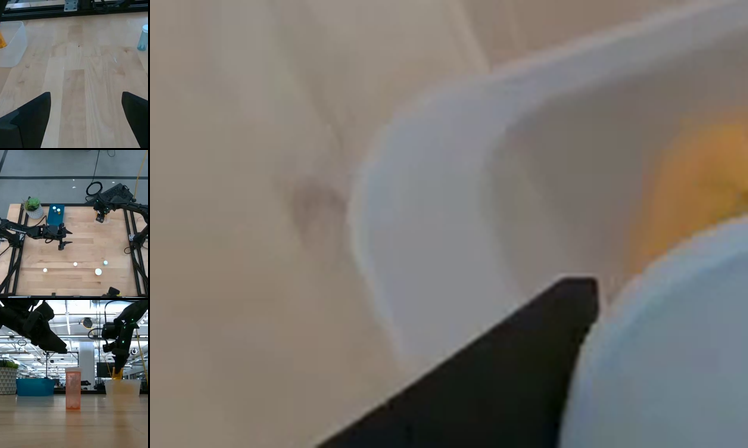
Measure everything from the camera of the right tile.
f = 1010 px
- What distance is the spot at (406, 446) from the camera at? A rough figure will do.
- I'd estimate 7 cm.
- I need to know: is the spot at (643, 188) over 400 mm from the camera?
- Nope.
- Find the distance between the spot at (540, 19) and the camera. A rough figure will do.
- Roughly 19 cm.
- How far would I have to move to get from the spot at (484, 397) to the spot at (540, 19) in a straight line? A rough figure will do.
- Straight line: 13 cm.
